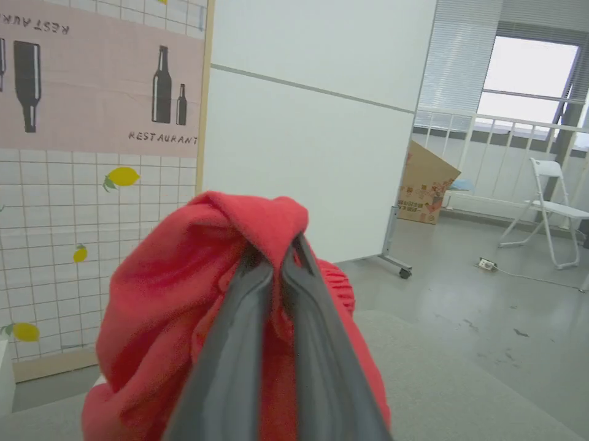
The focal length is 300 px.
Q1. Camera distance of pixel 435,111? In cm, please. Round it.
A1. Roughly 349 cm from the viewpoint.

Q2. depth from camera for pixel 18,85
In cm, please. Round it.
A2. I'd say 52 cm.

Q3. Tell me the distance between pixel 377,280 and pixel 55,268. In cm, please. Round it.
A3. Just about 148 cm.

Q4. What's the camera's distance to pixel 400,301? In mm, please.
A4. 1538 mm.

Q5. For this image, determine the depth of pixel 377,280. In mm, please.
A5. Approximately 1712 mm.

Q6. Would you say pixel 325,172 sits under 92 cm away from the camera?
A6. no

